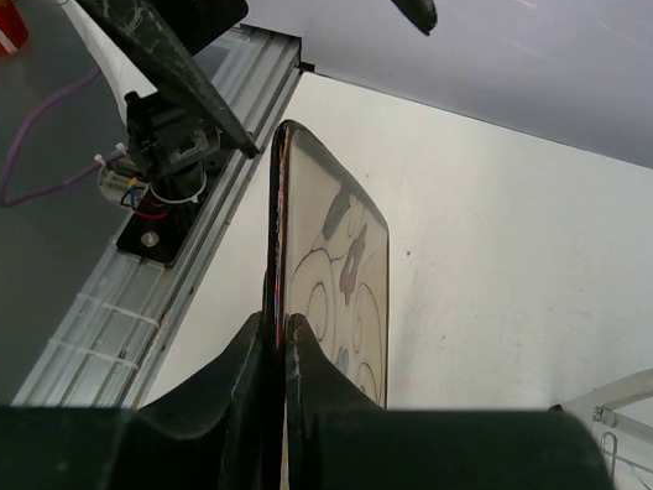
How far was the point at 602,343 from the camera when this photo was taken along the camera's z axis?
21.07 inches

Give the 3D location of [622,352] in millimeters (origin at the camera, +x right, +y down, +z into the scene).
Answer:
(320, 116, 532)

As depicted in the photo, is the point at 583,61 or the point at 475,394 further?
the point at 583,61

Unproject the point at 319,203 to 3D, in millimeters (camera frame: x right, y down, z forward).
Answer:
(-2, -13, 152)

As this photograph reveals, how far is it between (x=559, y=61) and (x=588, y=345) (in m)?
0.371

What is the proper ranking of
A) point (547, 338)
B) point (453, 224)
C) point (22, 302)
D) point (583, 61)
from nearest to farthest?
point (22, 302) → point (547, 338) → point (453, 224) → point (583, 61)

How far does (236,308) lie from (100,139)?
29.8cm

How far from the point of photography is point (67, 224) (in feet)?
1.763

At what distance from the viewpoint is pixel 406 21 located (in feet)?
2.213

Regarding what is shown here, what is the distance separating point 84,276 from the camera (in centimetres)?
50.6

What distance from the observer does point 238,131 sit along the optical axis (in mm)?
197

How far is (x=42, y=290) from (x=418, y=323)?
1.318 feet

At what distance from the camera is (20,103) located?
2.056ft

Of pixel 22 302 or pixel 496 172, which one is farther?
pixel 496 172

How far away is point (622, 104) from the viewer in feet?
2.223

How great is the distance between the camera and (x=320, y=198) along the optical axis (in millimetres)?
154

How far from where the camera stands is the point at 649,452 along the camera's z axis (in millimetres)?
473

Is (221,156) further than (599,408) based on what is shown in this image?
Yes

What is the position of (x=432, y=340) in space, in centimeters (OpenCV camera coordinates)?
(11.1, 10.2, 51.4)

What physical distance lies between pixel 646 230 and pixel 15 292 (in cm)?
74.6

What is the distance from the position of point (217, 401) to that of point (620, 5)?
0.688m

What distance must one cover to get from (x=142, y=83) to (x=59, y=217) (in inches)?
7.89

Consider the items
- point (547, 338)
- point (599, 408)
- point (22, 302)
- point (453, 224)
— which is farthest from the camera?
point (453, 224)
